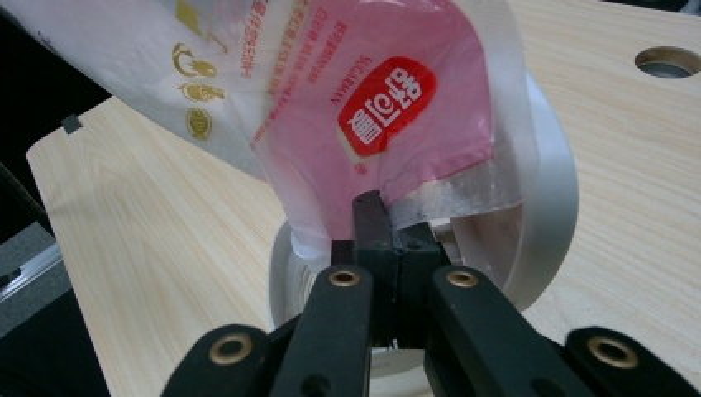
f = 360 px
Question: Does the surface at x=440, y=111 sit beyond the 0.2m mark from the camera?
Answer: No

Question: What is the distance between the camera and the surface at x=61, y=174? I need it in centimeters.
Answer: 42.8cm

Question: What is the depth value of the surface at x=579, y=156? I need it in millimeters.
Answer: 285mm

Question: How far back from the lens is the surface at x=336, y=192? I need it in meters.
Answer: 0.126m

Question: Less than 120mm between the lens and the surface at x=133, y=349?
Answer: No

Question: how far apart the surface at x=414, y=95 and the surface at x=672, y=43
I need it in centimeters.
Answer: 40.3cm

